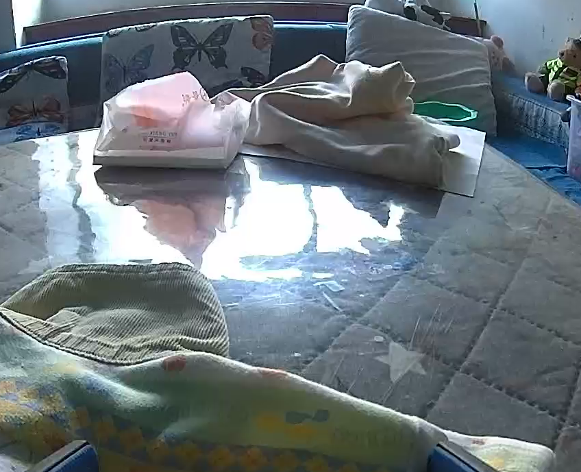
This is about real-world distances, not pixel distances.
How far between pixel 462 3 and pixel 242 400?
272.6 cm

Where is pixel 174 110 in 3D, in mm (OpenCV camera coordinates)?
(-92, -104, 402)

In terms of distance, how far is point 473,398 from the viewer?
186mm

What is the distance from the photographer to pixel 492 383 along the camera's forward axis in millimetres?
194

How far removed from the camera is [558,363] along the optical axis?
20.5 cm

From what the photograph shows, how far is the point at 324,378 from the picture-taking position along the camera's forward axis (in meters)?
0.20

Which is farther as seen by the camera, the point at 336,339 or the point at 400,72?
the point at 400,72

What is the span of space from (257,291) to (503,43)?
2.30m

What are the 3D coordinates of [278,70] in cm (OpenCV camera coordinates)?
(-3.9, -62.2, 184.5)

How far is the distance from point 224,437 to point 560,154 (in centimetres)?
171.0

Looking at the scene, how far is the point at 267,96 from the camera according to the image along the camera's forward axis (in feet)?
1.51

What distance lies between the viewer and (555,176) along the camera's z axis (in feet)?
4.59

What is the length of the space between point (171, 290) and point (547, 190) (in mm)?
346

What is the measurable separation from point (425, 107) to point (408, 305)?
1575 mm

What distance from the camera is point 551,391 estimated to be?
0.619ft

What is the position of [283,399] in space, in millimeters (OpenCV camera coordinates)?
(-2, 48, 146)

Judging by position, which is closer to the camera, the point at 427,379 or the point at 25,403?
the point at 25,403

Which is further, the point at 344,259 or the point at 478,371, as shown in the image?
the point at 344,259

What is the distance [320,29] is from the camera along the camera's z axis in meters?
1.85

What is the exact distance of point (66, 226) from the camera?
320 mm

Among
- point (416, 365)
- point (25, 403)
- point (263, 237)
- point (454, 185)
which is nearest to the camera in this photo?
point (25, 403)

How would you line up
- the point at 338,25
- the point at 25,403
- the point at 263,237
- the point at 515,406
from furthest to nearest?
1. the point at 338,25
2. the point at 263,237
3. the point at 515,406
4. the point at 25,403

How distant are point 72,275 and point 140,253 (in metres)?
0.06
